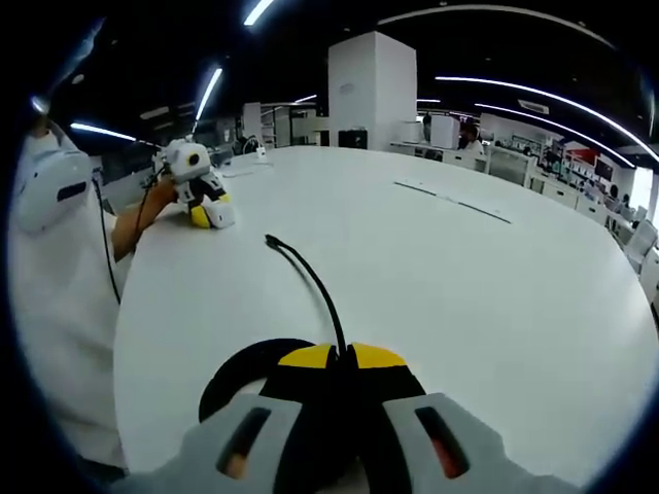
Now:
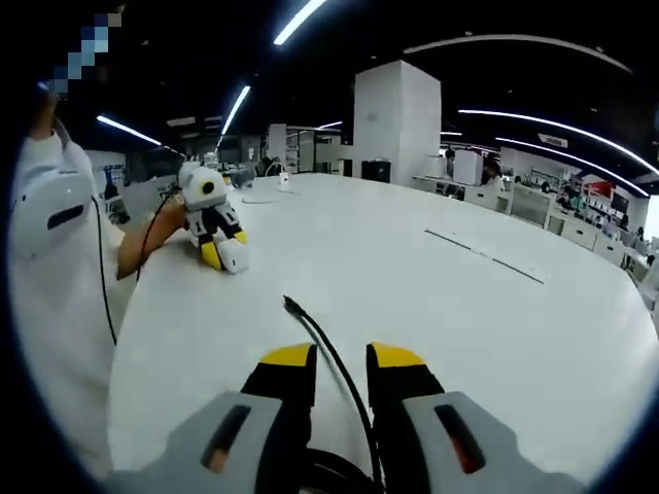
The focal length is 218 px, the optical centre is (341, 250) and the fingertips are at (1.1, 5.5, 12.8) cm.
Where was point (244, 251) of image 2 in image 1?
[229, 208]
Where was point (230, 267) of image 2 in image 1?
[217, 223]
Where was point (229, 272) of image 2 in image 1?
[217, 228]
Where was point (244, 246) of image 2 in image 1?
[229, 204]
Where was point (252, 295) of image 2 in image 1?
[240, 246]
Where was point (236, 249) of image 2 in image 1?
[221, 206]
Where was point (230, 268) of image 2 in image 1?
[217, 224]
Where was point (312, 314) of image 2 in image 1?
[290, 244]
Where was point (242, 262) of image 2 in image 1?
[228, 218]
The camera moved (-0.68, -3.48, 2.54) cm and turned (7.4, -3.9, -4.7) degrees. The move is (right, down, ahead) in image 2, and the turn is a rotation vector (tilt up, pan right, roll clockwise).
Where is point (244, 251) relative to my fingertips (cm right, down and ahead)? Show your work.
Same point in image 1: (229, 208)
Lens distortion: too large to triangulate
Depth ≈ 29.7 cm
Right of the camera ≈ -14.2 cm
Down from the camera ≈ 0.1 cm
Offset = (right, down, depth) − fingertips = (-14.2, 0.1, 29.7) − (1.1, 5.5, 12.8) = (-15.3, -5.4, 16.9) cm
Between the fingers? no
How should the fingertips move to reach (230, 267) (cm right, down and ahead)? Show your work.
Same point in image 1: (217, 223)
Lens distortion: too large to triangulate
Depth ≈ 27.7 cm
Right of the camera ≈ -15.7 cm
Down from the camera ≈ 2.3 cm
Offset = (right, down, depth) − fingertips = (-15.7, 2.3, 27.7) − (1.1, 5.5, 12.8) = (-16.8, -3.2, 14.9) cm
Between the fingers? no
